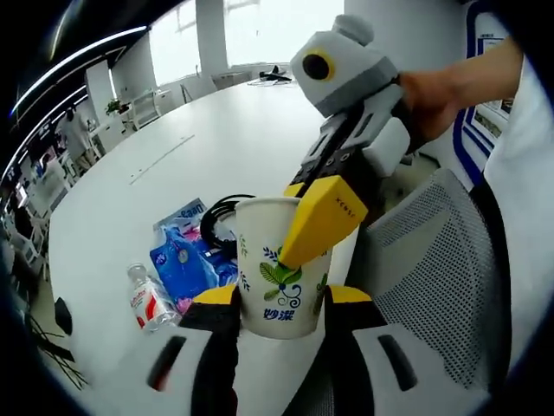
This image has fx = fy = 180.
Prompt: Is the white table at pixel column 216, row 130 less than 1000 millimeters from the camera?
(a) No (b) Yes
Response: b

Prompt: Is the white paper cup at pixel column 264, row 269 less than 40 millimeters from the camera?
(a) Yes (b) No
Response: b

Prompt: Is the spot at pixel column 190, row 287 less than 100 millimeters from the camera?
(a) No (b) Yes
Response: a

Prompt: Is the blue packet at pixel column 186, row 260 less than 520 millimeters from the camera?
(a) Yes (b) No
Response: a

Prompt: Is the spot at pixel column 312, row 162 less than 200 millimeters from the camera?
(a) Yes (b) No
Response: a

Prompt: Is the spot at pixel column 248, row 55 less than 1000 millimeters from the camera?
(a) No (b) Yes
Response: a

